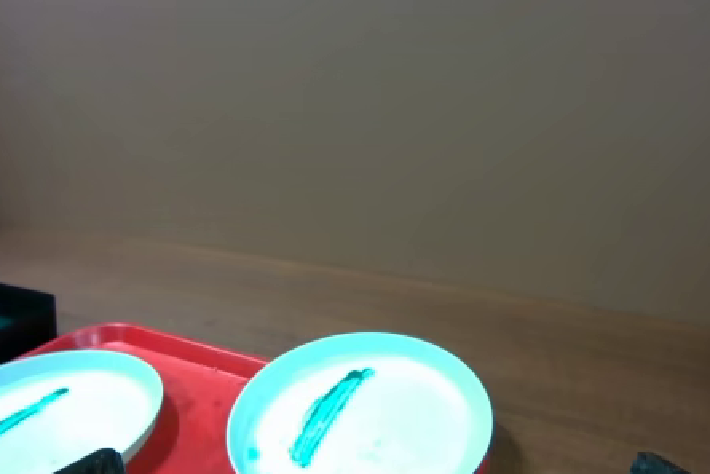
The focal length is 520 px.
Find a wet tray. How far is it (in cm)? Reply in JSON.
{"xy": [181, 470], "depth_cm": 34.9}
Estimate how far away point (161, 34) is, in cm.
65.6
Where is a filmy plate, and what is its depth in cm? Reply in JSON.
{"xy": [358, 436], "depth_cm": 36.6}
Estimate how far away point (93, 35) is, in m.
0.695
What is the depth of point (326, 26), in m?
0.579
